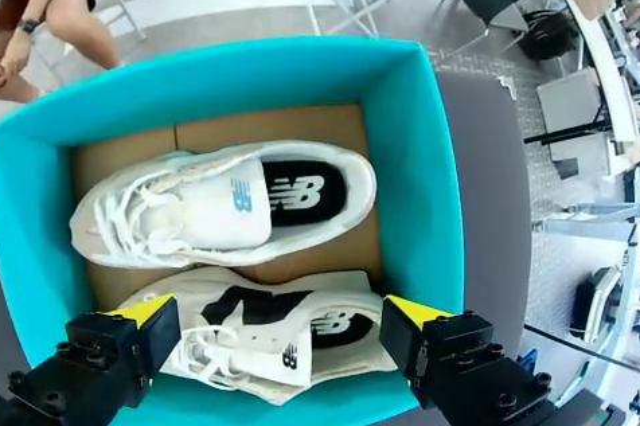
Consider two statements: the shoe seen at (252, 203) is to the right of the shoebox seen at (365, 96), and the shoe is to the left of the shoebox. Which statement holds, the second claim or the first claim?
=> the second claim
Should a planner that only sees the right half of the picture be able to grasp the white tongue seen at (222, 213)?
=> no
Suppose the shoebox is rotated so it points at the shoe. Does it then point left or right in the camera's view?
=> left
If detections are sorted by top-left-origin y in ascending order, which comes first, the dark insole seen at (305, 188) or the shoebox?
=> the shoebox
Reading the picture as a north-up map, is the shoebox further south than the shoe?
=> no
